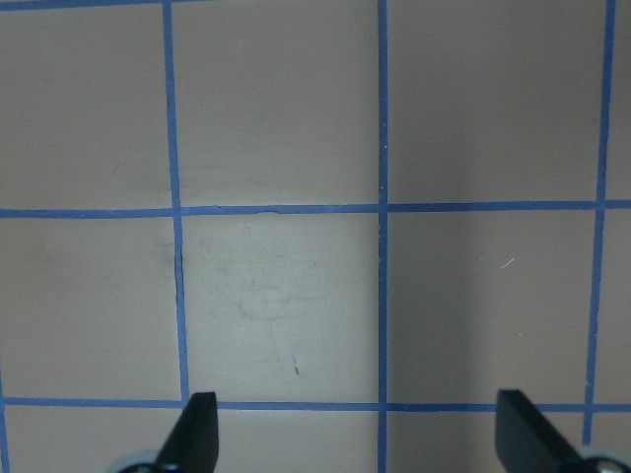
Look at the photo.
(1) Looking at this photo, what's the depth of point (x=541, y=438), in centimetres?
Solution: 11.6
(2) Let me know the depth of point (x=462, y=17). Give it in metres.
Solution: 0.496
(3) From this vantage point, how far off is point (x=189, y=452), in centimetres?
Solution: 11.6
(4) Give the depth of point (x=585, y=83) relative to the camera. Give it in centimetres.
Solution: 49.6
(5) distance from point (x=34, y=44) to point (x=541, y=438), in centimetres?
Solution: 62.7
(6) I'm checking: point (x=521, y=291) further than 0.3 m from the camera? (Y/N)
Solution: Y
